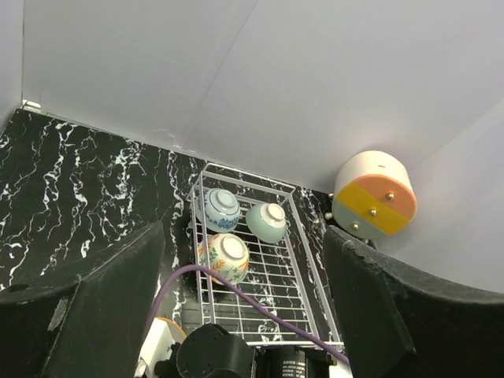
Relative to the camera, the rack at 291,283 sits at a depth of 775 mm.
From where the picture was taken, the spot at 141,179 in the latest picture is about 760 mm away.
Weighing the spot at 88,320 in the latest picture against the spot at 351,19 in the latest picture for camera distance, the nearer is the spot at 88,320 in the latest picture.
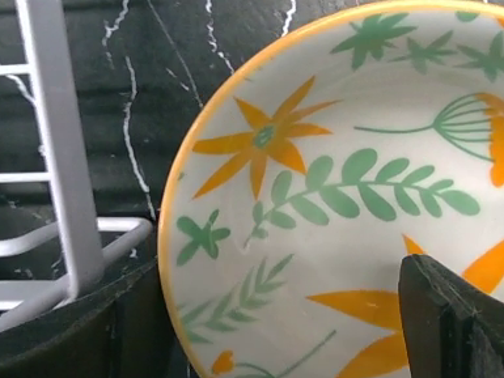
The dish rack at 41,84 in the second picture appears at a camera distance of 116 mm.
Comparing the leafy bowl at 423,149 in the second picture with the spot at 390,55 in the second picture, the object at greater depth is the leafy bowl at 423,149 in the second picture.
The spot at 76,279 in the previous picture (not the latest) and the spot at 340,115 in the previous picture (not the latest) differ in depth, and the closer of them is the spot at 76,279 in the previous picture (not the latest).
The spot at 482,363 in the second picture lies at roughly 78 mm from the camera.
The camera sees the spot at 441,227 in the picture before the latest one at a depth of 951 mm.
